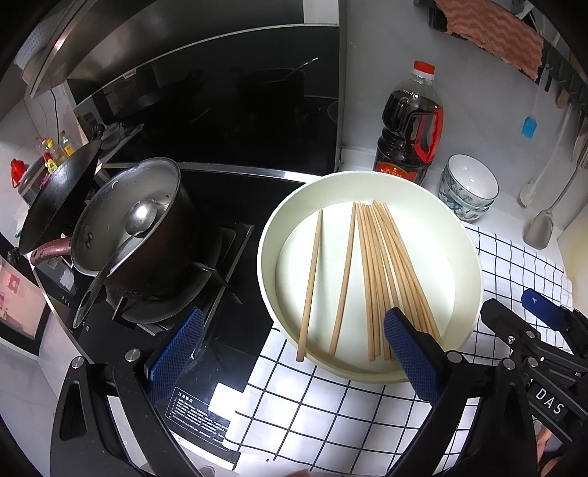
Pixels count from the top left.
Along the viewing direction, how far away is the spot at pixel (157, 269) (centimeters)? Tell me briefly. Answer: Close to 21.9 centimeters.
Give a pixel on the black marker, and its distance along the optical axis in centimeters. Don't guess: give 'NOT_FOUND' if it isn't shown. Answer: NOT_FOUND
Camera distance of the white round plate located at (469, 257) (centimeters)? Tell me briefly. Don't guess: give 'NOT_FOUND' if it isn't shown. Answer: 24.2 centimeters from the camera.
